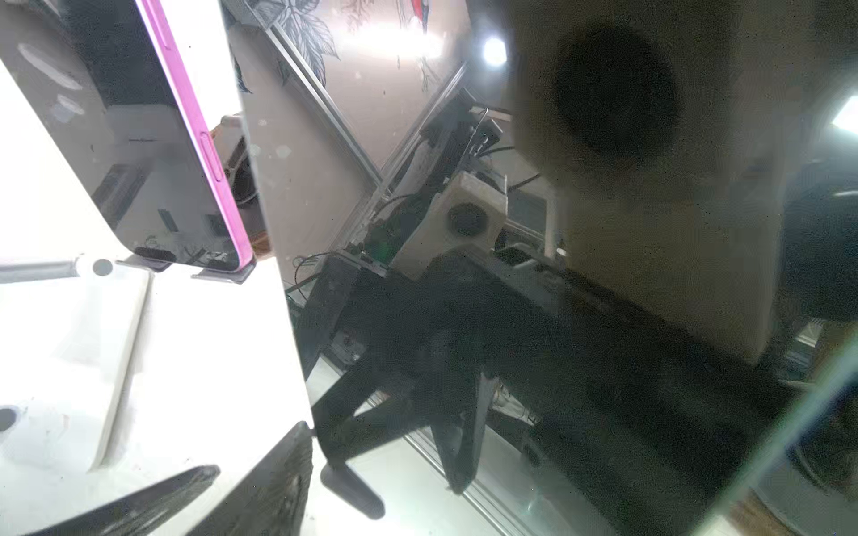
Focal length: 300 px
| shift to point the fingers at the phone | 0.111 m to the left, 0.101 m up. |
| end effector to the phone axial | 0.053 m. |
